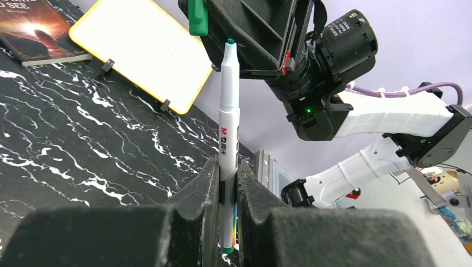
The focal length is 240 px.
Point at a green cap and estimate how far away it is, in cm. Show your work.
Position in the image: (198, 29)
Opposite edges: (188, 18), (207, 17)
Apparent span = sqrt((207 - 188)^2 + (18 - 17)^2) = 19 px
Actual span: about 1.0 cm
Depth = focal length * actual span / apparent span = 240 * 1.0 / 19 = 12.6 cm
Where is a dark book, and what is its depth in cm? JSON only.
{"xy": [35, 27], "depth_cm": 46.2}
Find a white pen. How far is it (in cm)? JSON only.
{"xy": [228, 119], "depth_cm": 11.0}
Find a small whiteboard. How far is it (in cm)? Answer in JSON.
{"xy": [127, 31], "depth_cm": 55.2}
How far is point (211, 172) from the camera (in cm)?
11.7
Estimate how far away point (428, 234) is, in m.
2.10
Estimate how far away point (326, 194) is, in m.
0.50
